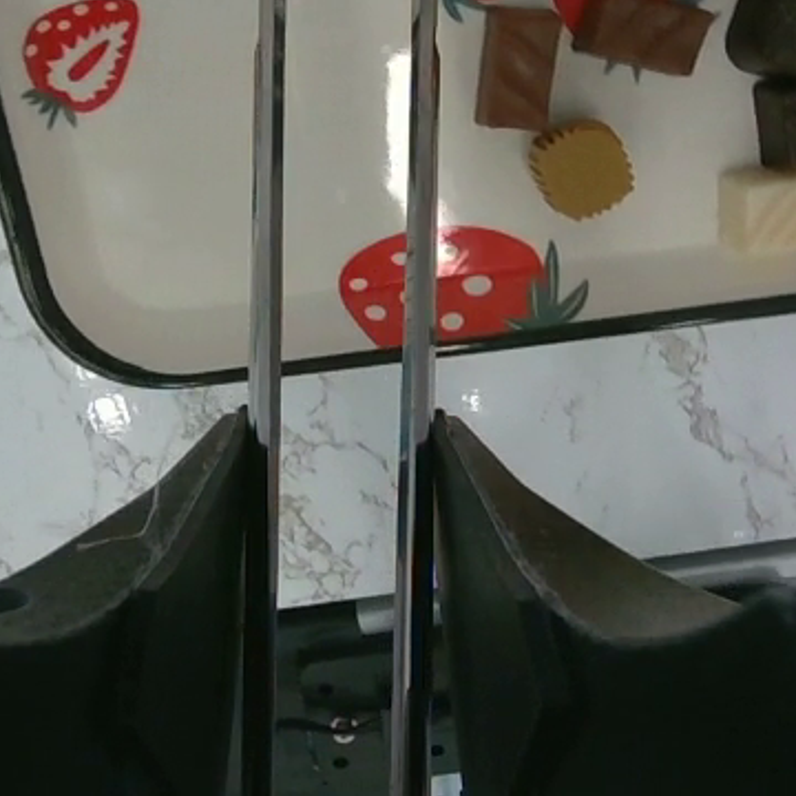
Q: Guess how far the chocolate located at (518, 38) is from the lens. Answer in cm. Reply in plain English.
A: The distance from the camera to the chocolate located at (518, 38) is 25.1 centimetres.
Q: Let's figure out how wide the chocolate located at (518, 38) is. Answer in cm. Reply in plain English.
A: Edge to edge, the chocolate located at (518, 38) spans 2.2 centimetres.
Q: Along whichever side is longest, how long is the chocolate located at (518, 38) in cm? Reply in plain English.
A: The true length of the chocolate located at (518, 38), not its pixel size, is 3.3 centimetres.
